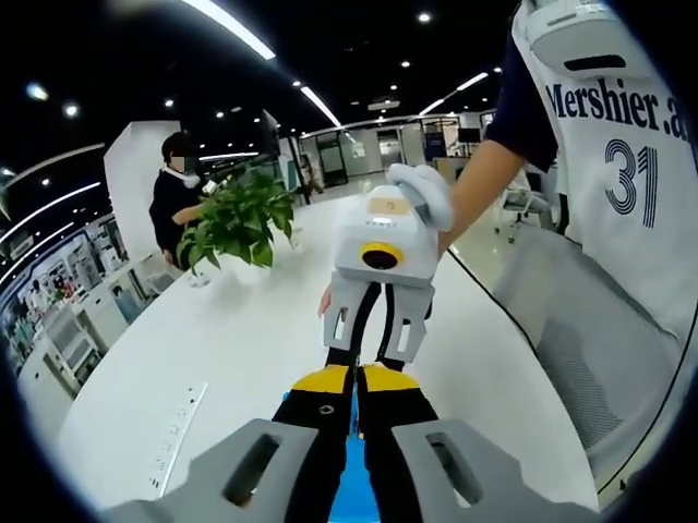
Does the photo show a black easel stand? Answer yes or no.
No.
